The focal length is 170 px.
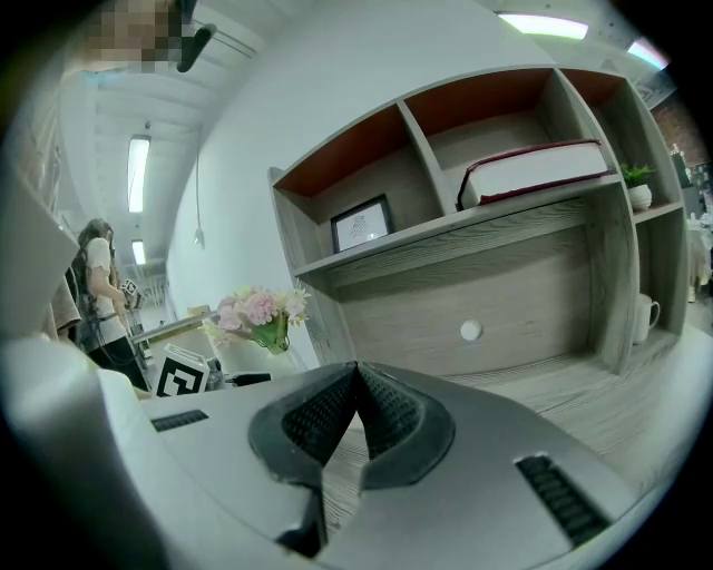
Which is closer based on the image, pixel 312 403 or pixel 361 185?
pixel 312 403

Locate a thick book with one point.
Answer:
(536, 169)

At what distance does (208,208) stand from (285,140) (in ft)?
2.704

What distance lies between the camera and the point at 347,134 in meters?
0.242

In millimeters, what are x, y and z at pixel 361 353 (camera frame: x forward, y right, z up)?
(453, 13, -201)

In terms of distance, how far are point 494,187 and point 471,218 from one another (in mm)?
53

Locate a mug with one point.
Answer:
(646, 316)

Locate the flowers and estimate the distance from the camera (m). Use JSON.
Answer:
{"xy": [256, 311], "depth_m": 0.196}

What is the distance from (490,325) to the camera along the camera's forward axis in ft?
0.987

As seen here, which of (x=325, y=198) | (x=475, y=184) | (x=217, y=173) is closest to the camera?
(x=475, y=184)

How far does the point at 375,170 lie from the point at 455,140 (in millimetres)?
189

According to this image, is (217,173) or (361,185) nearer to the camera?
(361,185)

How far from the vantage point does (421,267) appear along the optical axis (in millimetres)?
344

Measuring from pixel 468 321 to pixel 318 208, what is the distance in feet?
1.538

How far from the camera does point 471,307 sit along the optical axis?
1.033 ft

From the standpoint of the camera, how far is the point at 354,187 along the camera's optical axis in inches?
14.98

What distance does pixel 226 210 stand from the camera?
719mm

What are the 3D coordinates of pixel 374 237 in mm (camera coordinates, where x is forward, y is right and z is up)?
(358, 39, 97)

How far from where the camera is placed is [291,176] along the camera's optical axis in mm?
319

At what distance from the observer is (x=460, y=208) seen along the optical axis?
11.22 inches
